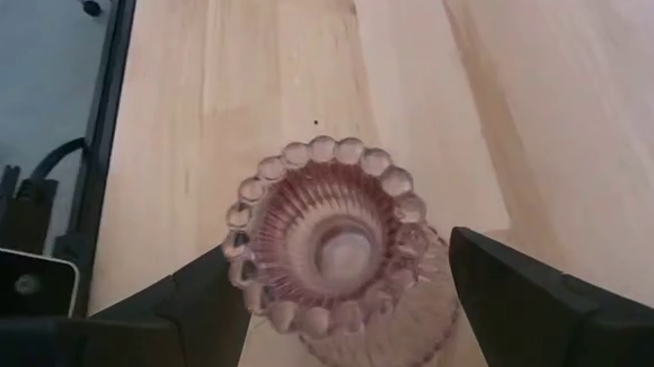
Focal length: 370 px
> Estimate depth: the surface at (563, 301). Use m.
0.064m.
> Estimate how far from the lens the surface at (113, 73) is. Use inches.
I'd say 9.1in.
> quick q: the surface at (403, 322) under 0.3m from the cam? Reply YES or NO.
YES
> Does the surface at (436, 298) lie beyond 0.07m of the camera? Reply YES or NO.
YES
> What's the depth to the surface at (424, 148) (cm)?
Close to 16.5cm.
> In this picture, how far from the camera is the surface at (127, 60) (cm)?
About 23.4cm.
